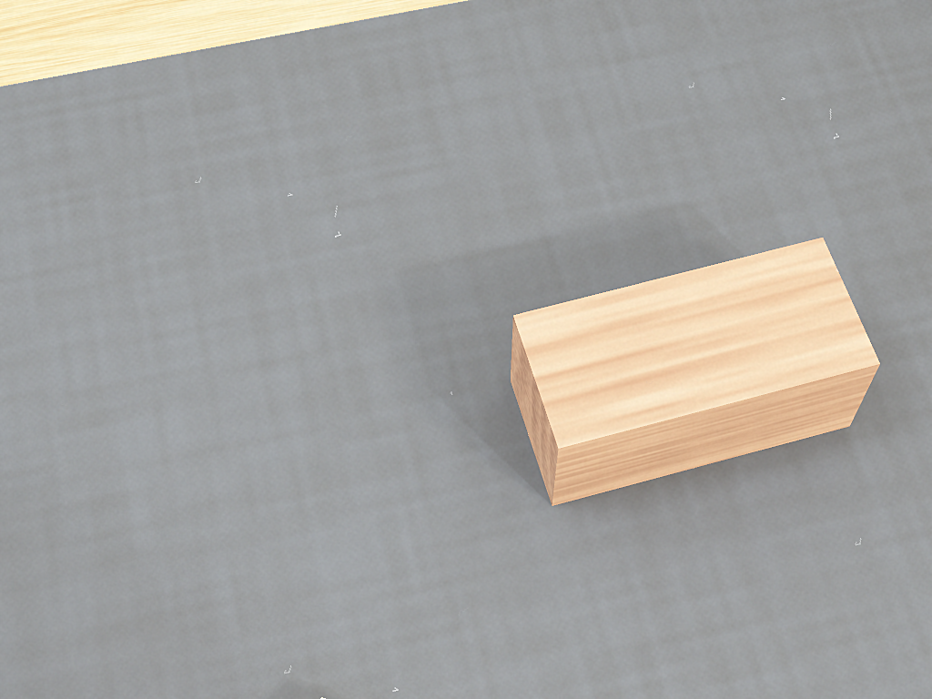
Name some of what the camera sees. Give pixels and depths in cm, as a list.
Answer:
- block (689, 369): 41.1 cm

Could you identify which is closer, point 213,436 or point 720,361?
point 720,361

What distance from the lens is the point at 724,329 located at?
1.368 feet

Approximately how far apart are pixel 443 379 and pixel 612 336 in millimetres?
59

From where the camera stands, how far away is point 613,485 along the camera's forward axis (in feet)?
1.426

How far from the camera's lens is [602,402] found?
40.7 centimetres

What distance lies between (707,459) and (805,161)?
10.6 centimetres

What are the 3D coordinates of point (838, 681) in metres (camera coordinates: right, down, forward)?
(0.095, 0.085, 0.412)

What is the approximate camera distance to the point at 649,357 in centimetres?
41.3

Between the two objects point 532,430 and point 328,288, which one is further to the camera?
point 328,288

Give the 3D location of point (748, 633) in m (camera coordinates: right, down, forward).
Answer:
(0.073, 0.074, 0.418)

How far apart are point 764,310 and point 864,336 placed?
0.085 ft

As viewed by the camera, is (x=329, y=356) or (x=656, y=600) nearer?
(x=656, y=600)

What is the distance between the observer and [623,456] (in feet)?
1.371

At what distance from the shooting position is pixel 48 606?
0.423 meters

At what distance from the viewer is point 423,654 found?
0.416m

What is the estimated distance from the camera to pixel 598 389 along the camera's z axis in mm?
409

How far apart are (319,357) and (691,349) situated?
0.108 metres
